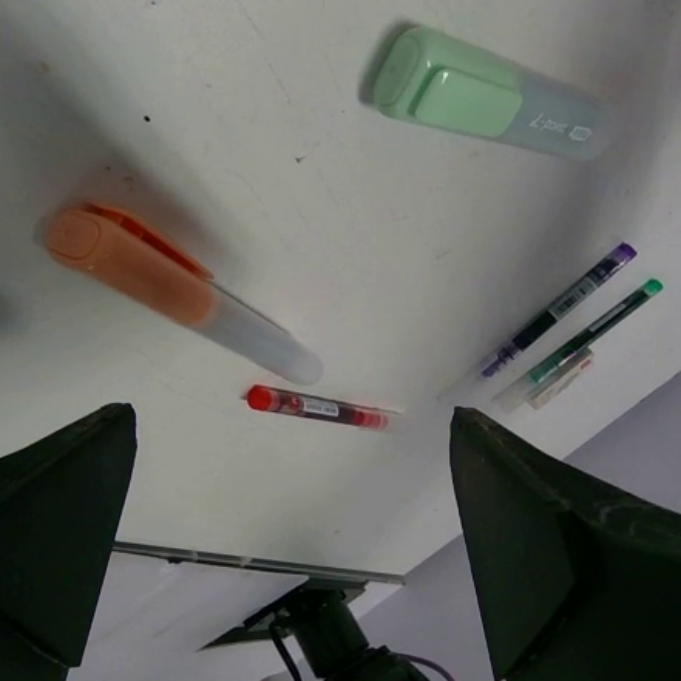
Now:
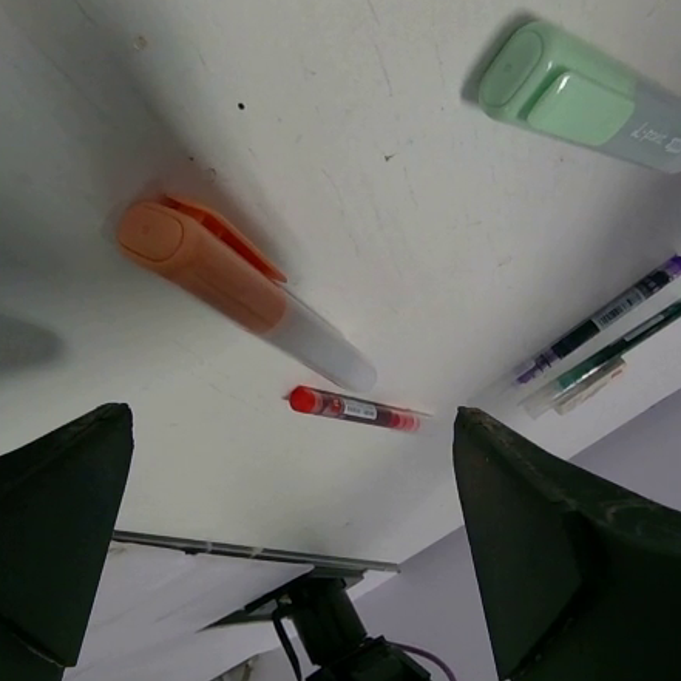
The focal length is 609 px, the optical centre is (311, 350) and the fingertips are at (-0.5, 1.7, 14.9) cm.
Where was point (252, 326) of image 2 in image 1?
[181, 319]
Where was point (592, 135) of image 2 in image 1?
[487, 126]
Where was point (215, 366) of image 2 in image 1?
[166, 367]
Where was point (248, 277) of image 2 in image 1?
[169, 271]
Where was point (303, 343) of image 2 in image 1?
[239, 337]
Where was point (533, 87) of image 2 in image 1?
[416, 85]
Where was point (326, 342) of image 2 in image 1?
[261, 334]
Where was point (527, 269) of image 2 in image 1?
[466, 261]
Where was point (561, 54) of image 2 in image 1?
[437, 54]
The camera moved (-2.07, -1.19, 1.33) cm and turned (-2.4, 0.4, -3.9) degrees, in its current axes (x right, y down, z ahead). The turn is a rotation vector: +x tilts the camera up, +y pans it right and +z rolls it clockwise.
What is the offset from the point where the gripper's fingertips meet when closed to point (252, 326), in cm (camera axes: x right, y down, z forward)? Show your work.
In image 1: (181, 319)
Lens distortion: small
With the camera's turn undone = (181, 319) rotated by (2.4, -0.4, 3.9) degrees = (179, 284)
Disparity in x = 179 - 252 = -73 px
Pixels from centre = 179 - 311 = -132 px
Depth = (focal length × move right - pixels from centre × move ahead) / disparity = (609 × (-2.07) - (-132) × 1.33) / (-73) = (-1260.63 - (-175.56)) / (-73) = -1085.07 / (-73) = 14.9 cm
Right of the camera = (x - centre x) × depth / focal length = (252 - 311) × 14.9 / 609 = -1.4 cm
Down from the camera = (y - centre y) × depth / focal length = (326 - 350) × 14.9 / 609 = -0.6 cm
From the fingertips = (right, down, depth) - fingertips = (-1.4, -0.6, 14.9) - (-0.5, 1.7, 14.9) = (-0.9, -2.3, 0.0) cm
Between the fingers? no
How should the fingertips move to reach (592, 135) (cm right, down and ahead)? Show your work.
In image 1: (487, 126)
Lens distortion: small
With the camera's turn undone = (487, 126) rotated by (2.4, -0.4, 3.9) degrees = (501, 110)
Disparity in x = 501 - 592 = -91 px
Pixels from centre = 501 - 311 = 190 px
Depth = (focal length × move right - pixels from centre × move ahead) / disparity = (609 × (-2.07) - 190 × 1.33) / (-91) = (-1260.63 - 252.7) / (-91) = -1513.33 / (-91) = 16.6 cm
Right of the camera = (x - centre x) × depth / focal length = (592 - 311) × 16.6 / 609 = 7.7 cm
Down from the camera = (y - centre y) × depth / focal length = (135 - 350) × 16.6 / 609 = -5.9 cm
From the fingertips = (right, down, depth) - fingertips = (7.7, -5.9, 16.6) - (-0.5, 1.7, 14.9) = (8.2, -7.6, 1.7) cm
Between the fingers? no
